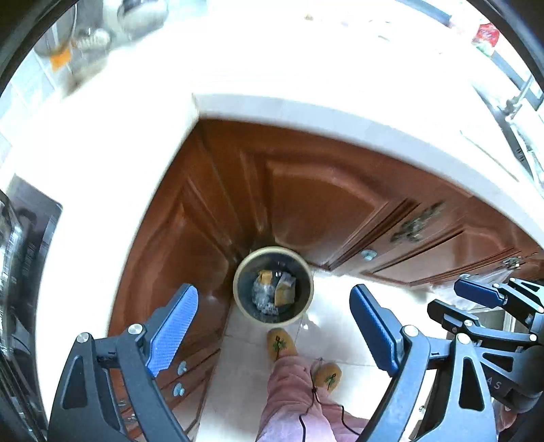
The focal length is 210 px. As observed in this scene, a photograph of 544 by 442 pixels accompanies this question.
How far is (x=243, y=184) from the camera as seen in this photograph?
13.80 inches

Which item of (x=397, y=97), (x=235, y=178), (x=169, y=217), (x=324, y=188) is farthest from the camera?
(x=235, y=178)

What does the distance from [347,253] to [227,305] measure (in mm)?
424

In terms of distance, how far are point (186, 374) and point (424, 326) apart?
38.98 inches

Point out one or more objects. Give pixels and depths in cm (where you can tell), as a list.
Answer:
- sink [516, 115]
- round trash bin [299, 311]: 57.6 cm
- white L-shaped countertop [272, 68]: 16.6 cm

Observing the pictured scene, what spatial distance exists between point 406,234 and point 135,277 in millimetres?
380

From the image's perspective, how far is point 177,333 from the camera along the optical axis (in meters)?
0.085

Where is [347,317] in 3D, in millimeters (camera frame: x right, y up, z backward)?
(316, -349, -760)

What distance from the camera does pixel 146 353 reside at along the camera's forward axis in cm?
6.1

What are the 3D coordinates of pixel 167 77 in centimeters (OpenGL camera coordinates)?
(-11.1, 16.6, -16.1)

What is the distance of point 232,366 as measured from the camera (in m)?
0.695

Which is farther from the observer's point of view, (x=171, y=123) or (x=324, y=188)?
(x=324, y=188)

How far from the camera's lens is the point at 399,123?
13.8 centimetres

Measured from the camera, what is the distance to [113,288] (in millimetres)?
137

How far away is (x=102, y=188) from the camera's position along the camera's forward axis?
123 mm

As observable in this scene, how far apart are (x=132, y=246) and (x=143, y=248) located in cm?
2.3

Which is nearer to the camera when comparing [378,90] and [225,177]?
[378,90]

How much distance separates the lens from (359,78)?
161 millimetres
